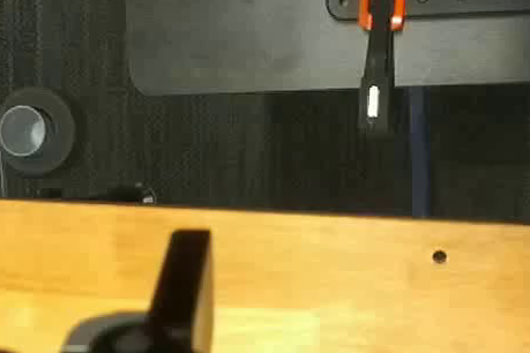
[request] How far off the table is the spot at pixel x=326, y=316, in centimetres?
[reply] 0
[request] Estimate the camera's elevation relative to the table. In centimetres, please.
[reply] 56
